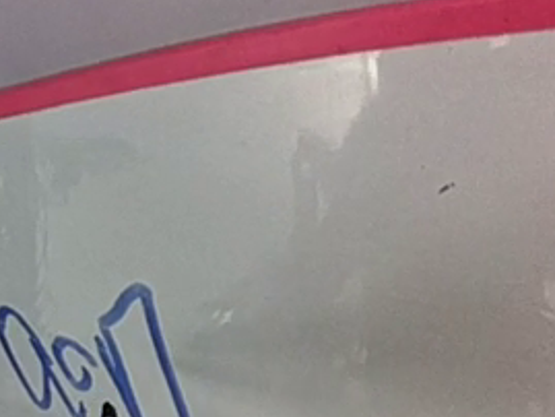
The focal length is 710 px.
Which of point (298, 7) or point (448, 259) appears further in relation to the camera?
point (298, 7)

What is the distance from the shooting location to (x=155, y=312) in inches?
6.01

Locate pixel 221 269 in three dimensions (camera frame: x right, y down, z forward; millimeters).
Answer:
(-11, 12, 139)

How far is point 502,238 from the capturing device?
0.361 ft

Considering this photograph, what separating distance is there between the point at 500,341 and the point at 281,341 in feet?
0.14

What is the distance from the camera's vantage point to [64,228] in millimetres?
153

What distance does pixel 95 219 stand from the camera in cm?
14.7

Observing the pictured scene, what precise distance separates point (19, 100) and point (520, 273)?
4.11 inches

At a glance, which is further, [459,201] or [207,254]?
[207,254]

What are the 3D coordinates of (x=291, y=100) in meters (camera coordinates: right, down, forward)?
(0.003, -0.018, 0.115)

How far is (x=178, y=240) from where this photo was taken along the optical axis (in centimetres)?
14.0

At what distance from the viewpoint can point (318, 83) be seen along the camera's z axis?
0.11 meters

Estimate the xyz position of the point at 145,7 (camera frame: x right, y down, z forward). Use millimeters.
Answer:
(-118, -190, 644)

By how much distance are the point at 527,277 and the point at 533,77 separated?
0.107 feet

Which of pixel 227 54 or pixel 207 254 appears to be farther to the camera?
pixel 207 254

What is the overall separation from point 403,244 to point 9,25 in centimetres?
70.3

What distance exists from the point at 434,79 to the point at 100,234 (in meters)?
0.08

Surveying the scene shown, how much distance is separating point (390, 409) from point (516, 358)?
0.097ft

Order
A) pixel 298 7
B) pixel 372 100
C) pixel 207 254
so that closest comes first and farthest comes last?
pixel 372 100 → pixel 207 254 → pixel 298 7

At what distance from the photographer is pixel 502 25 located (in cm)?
9.6

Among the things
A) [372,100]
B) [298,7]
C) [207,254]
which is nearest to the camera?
[372,100]

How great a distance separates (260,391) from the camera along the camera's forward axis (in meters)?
0.15

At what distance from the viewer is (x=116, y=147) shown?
13.6cm
